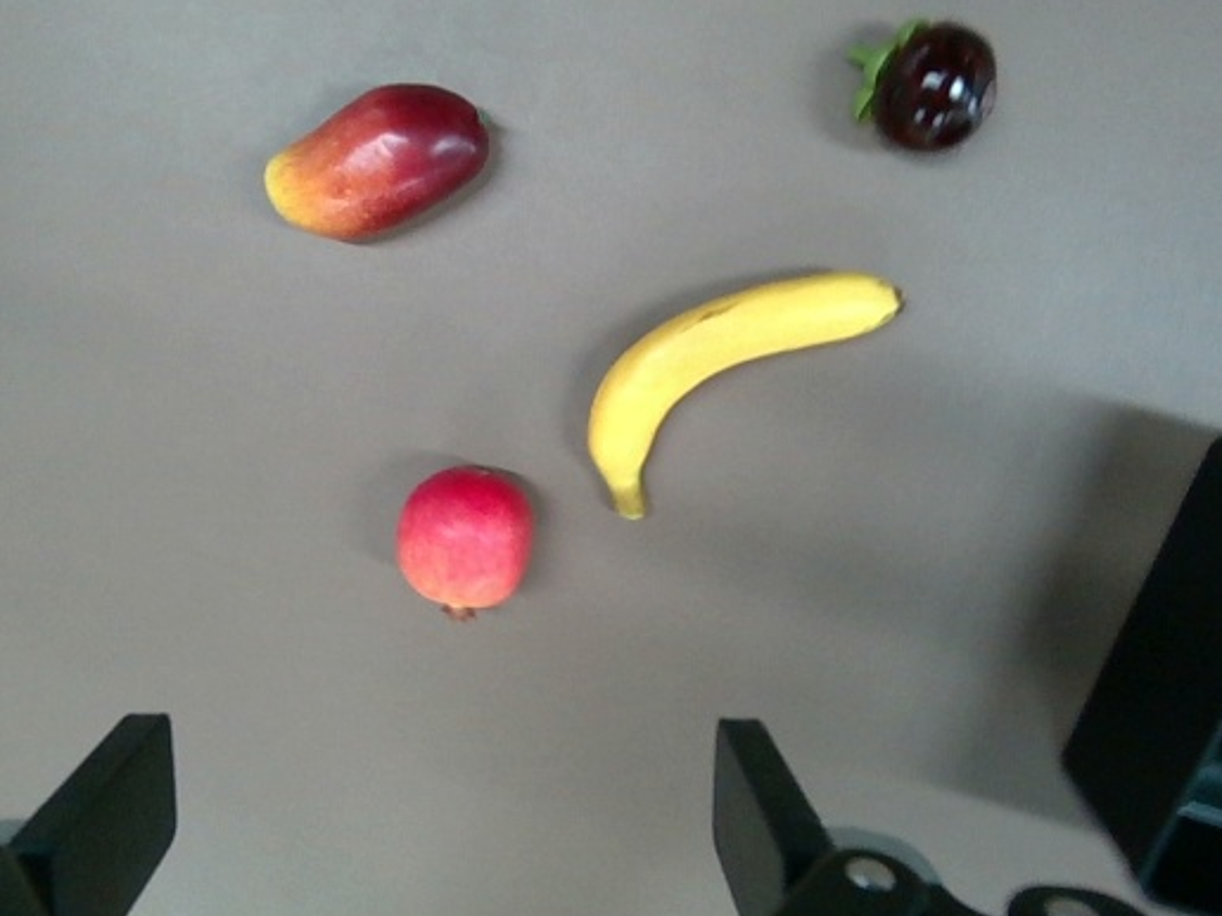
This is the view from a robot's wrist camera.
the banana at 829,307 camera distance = 47.6 cm.
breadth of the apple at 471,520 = 7.3 cm.
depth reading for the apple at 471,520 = 49.5 cm.
